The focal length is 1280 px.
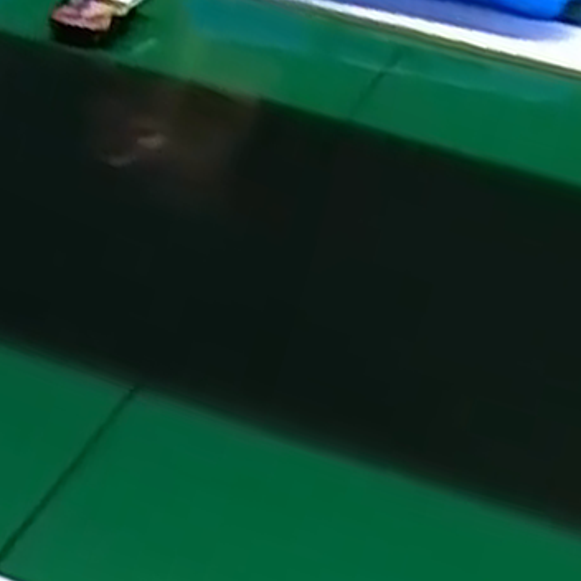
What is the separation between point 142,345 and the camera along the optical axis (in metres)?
1.403

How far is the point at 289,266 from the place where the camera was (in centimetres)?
134.3

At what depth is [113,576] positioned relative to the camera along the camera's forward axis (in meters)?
0.472

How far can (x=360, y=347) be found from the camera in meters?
1.348

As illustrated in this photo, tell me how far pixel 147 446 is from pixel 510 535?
147 millimetres

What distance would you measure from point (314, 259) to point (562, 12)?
0.661m

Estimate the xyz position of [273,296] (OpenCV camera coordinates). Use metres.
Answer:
(-0.017, 0.007, 1.361)

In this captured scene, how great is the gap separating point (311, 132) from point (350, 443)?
332 mm

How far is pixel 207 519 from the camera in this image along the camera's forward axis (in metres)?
0.489

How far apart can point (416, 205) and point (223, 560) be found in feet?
2.749

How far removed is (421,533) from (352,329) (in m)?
0.844

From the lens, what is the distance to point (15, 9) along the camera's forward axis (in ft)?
2.670

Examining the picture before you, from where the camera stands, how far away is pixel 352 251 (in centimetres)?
132.5

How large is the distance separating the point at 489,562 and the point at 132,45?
36.1 centimetres

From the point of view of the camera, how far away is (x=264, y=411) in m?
1.392

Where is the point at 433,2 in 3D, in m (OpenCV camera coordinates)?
(0.079, -0.158, 0.715)

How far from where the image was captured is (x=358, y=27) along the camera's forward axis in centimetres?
74.9

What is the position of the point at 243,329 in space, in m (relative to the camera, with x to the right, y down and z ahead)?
(-0.049, 0.042, 1.376)
